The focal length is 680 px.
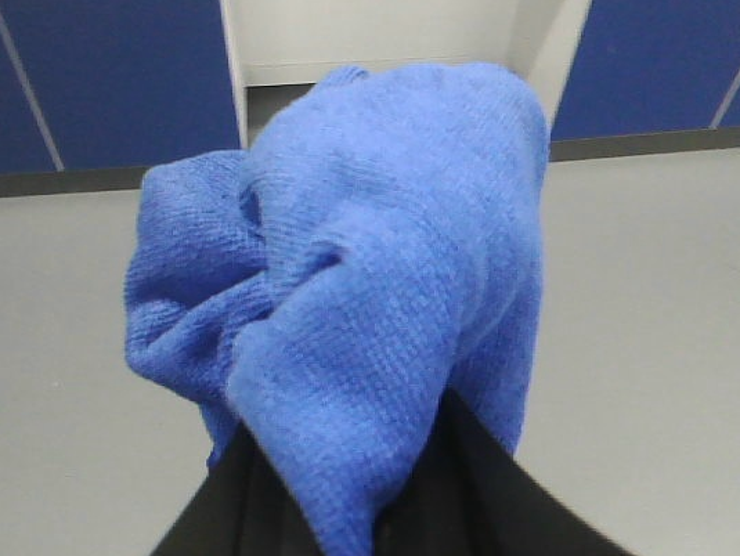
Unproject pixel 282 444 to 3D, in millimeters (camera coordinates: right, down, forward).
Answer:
(-11, 21, 87)

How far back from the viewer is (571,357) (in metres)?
1.31

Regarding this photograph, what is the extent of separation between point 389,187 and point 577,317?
1340mm

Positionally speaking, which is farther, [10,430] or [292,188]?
[10,430]

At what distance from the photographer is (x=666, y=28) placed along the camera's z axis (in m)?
1.39

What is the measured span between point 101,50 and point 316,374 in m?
1.35

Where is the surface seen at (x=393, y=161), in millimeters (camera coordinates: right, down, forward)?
(4, -18, 106)

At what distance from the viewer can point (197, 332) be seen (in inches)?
4.55

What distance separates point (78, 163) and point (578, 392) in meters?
1.13

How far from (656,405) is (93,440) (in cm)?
99.3

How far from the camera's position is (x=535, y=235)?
12.3cm

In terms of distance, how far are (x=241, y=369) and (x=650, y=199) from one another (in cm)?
165.5

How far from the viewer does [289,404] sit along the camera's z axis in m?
0.09

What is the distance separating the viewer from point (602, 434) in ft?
3.99

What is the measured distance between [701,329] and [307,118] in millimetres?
1422

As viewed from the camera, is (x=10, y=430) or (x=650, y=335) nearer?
(x=10, y=430)

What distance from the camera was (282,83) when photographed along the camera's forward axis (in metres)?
1.80

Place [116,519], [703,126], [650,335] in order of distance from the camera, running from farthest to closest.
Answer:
[703,126] > [650,335] > [116,519]

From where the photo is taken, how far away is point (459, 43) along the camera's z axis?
69.75 inches

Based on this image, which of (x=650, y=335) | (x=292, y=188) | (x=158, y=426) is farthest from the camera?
(x=650, y=335)

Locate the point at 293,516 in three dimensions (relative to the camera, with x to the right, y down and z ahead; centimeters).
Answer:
(-0.9, 3.0, 8.6)

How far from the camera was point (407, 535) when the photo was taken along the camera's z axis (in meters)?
0.08

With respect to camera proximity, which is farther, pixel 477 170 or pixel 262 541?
pixel 477 170
